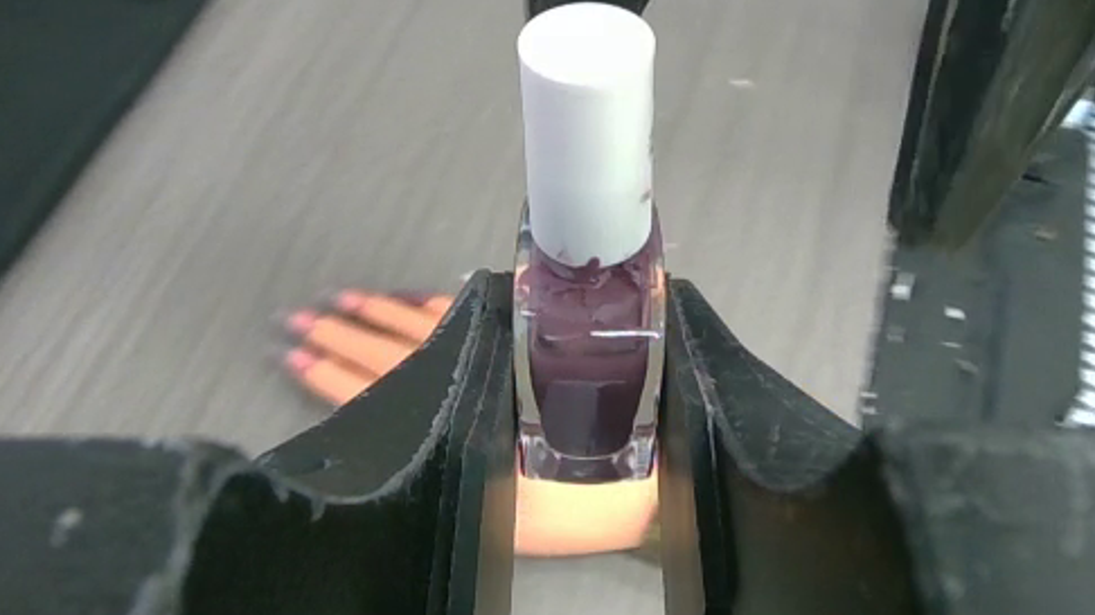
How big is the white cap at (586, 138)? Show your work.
Physical span ≈ 3.3 cm
Edge pixels: (586, 3), (586, 262)
Apparent span = 262 − 3 = 259 px
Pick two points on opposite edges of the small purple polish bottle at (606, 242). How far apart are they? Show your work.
Physical span ≈ 1.9 cm
Edge pixels: (519, 242), (661, 242)
Apparent span = 661 − 519 = 142 px
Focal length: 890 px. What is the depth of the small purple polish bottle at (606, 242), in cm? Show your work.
Distance = focal length × physical span ÷ apparent span = 890 × 1.9 ÷ 142 = 11.9 cm
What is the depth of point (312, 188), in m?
0.42
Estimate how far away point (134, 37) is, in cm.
43.5
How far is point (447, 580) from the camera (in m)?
0.07
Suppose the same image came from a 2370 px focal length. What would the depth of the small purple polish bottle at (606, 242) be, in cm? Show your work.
Distance = focal length × physical span ÷ apparent span = 2370 × 1.9 ÷ 142 = 31.7 cm
